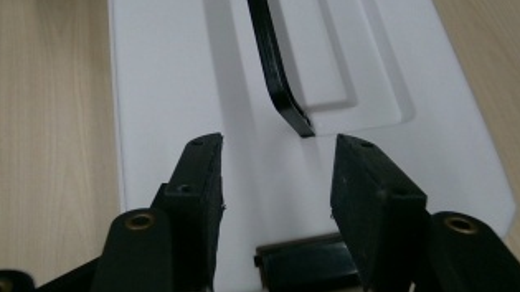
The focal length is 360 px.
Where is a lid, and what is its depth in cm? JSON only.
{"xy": [174, 61], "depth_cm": 18.0}
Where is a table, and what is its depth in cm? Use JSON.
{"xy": [42, 103], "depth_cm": 32.7}
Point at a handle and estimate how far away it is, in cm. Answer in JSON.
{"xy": [273, 53], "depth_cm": 13.5}
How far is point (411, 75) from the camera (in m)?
0.189
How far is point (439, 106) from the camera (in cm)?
18.4
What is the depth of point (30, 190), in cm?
29.9
